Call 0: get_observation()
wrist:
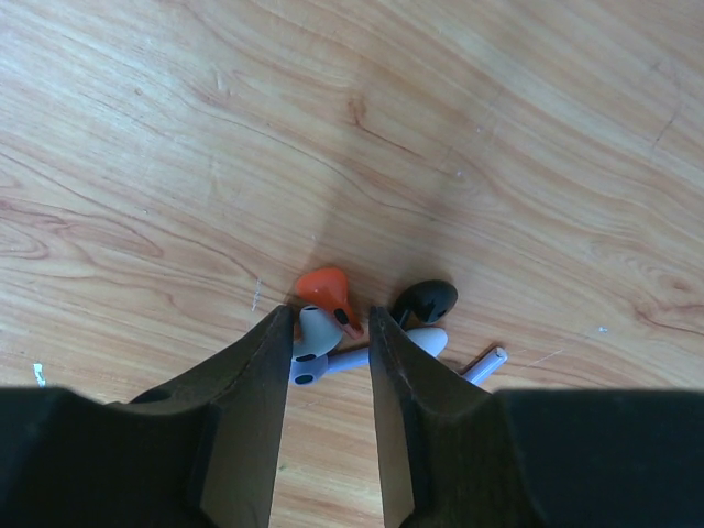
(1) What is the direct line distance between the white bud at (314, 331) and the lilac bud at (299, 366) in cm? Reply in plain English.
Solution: Close to 1.7 cm.
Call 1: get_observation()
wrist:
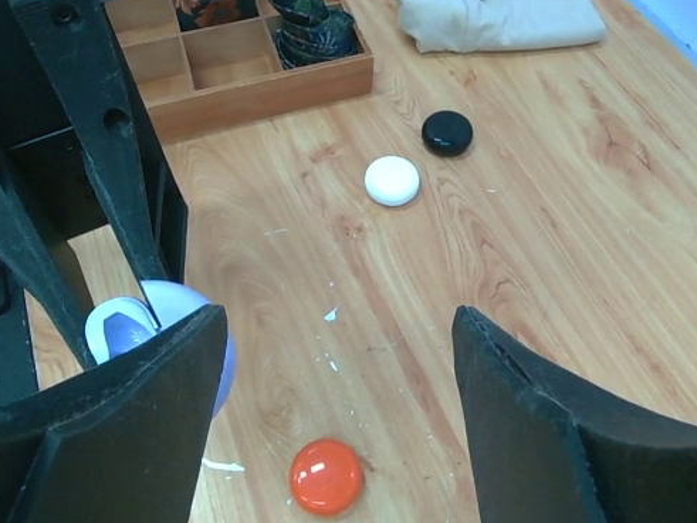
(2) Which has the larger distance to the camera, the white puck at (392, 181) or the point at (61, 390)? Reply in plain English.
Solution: It's the white puck at (392, 181).
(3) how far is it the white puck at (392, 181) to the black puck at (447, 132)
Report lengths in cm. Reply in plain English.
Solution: Approximately 7.9 cm.
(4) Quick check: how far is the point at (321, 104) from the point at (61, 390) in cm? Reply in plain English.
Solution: 50.1 cm
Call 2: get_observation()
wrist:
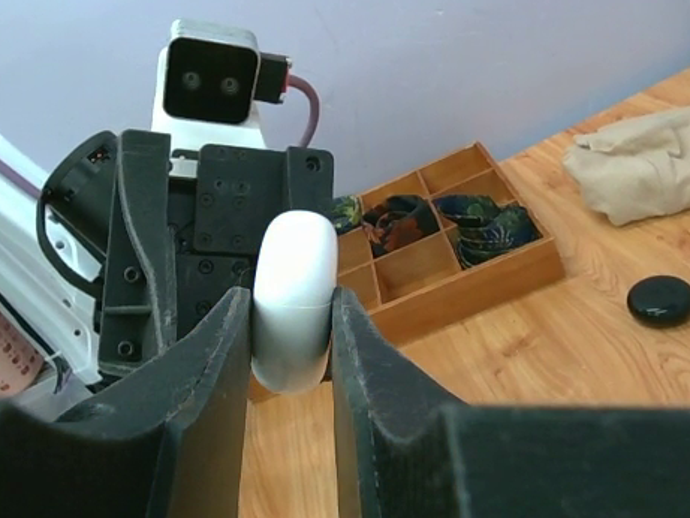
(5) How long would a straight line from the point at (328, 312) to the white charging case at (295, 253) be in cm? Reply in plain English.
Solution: Best guess: 1.6 cm.
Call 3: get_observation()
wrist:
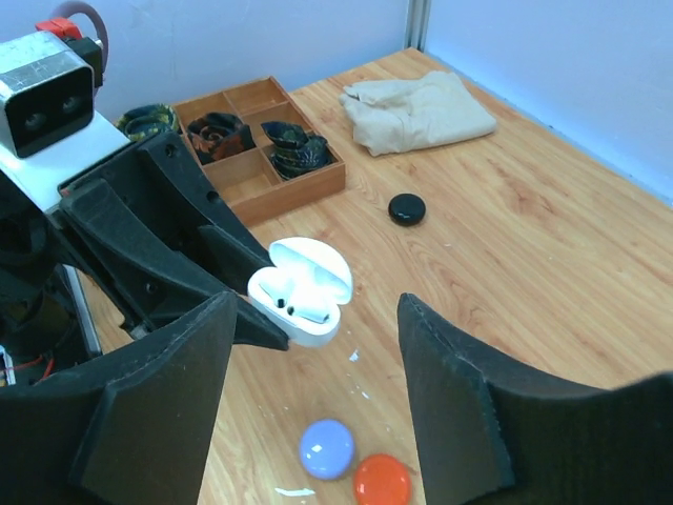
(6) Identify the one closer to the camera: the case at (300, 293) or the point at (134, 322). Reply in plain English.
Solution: The case at (300, 293) is closest.
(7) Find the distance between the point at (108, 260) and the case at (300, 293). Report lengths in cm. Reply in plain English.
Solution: About 9.6 cm apart.
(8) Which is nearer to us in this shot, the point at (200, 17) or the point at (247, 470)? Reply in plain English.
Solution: That would be the point at (247, 470).
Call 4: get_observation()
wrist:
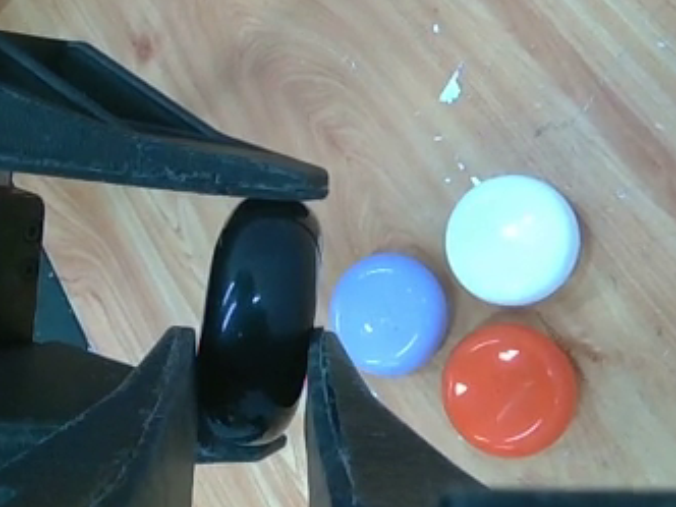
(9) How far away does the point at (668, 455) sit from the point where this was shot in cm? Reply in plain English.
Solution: The point at (668, 455) sits about 28.5 cm away.
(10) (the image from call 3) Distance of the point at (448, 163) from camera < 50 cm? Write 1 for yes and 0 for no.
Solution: 0
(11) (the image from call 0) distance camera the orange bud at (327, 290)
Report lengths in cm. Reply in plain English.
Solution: Around 14.1 cm.
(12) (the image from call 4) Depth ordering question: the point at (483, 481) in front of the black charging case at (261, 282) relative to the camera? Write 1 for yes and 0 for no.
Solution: 0
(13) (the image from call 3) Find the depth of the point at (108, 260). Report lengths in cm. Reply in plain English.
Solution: 19.9 cm, roughly.
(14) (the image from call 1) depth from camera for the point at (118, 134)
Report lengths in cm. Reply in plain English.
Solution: About 17.8 cm from the camera.
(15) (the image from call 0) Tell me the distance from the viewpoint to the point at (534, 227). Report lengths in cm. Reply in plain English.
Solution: 13.4 cm, roughly.
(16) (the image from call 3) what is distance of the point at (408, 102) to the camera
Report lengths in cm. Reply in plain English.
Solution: Approximately 64.9 cm.
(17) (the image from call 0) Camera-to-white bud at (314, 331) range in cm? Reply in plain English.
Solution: Roughly 14.8 cm.
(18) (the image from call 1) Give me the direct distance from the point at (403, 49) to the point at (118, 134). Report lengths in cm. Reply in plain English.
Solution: Roughly 48.2 cm in a straight line.
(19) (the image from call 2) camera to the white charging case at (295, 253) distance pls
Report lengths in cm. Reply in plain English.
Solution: Roughly 14.0 cm.
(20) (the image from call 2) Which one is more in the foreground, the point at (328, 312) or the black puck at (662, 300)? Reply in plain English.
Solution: The point at (328, 312) is the nearer one.
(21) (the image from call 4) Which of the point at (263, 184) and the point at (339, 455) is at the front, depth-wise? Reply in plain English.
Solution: I'd say the point at (339, 455).
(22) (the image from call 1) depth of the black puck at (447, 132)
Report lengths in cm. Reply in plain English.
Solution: Depth: 51.7 cm.
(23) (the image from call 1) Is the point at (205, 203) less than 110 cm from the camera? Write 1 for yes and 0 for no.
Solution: 1
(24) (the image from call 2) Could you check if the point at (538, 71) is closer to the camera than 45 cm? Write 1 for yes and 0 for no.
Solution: 0
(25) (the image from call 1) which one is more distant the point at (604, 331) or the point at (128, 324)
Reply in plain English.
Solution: Probably the point at (604, 331).
